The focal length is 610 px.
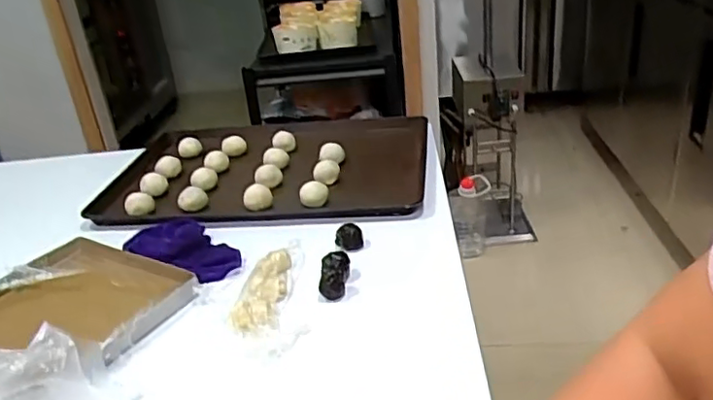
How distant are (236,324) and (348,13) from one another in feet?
6.238

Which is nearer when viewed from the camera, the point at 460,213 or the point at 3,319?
the point at 3,319

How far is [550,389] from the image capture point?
1.899 m

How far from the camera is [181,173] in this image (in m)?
1.289

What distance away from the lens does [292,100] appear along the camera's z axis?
2.456 meters

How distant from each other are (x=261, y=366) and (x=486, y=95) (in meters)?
1.713

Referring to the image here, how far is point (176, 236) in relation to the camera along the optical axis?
3.160 feet

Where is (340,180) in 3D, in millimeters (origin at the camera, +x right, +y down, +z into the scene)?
(-31, -38, 1180)

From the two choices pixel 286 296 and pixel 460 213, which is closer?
pixel 286 296

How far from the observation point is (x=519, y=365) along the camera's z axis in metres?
1.920

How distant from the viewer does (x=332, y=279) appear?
82.1cm

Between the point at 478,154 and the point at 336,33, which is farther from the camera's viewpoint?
the point at 478,154

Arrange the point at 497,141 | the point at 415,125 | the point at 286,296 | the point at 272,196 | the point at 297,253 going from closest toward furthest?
the point at 286,296, the point at 297,253, the point at 272,196, the point at 415,125, the point at 497,141

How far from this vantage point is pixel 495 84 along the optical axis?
2.208m

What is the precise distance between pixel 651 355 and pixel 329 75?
6.370ft

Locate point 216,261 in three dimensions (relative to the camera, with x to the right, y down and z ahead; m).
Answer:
(-0.215, 0.094, 0.940)

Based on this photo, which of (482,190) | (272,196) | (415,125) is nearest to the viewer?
(272,196)

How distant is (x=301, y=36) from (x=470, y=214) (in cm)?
91.7

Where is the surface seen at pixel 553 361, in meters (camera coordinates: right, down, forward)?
(0.618, 0.509, 1.932)

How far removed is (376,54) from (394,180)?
0.941 m

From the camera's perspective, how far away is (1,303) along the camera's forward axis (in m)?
0.921

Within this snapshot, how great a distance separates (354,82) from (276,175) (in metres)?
1.110

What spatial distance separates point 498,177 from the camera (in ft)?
8.764
